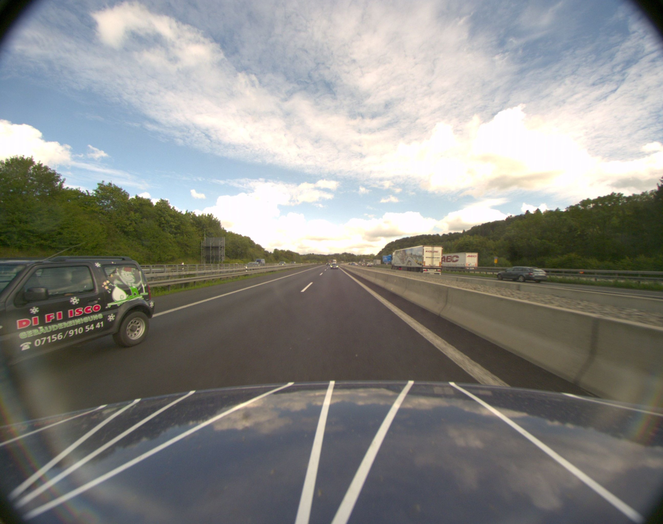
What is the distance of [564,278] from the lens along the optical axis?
1876 cm

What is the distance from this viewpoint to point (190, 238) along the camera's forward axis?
50.7 metres

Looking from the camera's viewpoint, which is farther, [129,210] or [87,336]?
[129,210]

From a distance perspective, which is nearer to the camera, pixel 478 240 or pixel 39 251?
pixel 39 251

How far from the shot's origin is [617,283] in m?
17.6

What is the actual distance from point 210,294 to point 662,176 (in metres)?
82.1

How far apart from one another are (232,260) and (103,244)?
3804 cm

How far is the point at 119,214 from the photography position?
38306 mm

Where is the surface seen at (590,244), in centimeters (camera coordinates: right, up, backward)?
(6647, 517, -6008)

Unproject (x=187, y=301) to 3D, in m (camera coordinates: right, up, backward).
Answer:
(-6.94, -1.74, -11.10)

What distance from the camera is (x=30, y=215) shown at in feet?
81.6

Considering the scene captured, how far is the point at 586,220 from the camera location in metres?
61.7

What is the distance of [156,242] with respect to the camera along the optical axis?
4008 cm

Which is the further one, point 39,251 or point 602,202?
point 602,202

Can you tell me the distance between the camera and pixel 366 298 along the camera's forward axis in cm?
1054

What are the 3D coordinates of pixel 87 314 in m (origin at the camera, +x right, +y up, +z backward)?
(-3.92, -0.80, -3.72)

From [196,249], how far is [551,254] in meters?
89.4

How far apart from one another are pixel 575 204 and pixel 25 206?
343 feet

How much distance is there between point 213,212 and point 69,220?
37.4 meters

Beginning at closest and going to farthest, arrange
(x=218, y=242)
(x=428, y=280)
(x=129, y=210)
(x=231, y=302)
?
(x=231, y=302) < (x=428, y=280) < (x=129, y=210) < (x=218, y=242)

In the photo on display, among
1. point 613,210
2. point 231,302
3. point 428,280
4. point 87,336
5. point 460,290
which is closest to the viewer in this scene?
point 87,336

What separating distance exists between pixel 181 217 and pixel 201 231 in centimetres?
971

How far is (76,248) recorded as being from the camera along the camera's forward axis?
29.2 metres
